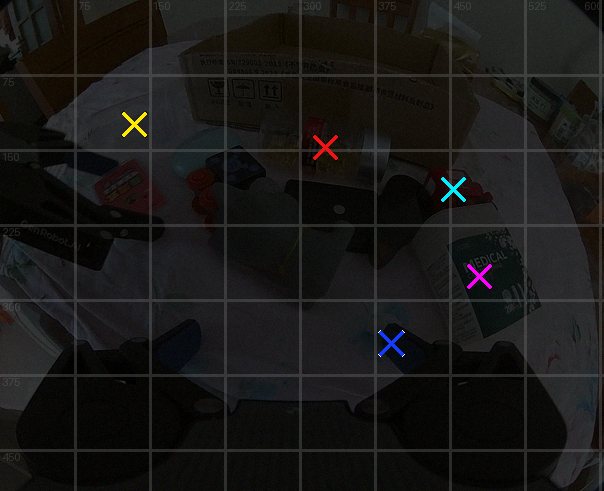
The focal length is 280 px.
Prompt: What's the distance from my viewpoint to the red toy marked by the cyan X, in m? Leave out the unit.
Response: 0.172

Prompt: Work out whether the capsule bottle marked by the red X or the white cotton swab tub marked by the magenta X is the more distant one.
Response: capsule bottle

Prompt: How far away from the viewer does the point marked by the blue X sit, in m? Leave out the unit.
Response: 0.120

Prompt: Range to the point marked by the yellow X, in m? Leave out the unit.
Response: 0.248

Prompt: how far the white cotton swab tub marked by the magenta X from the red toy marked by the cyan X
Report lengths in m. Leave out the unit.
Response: 0.078

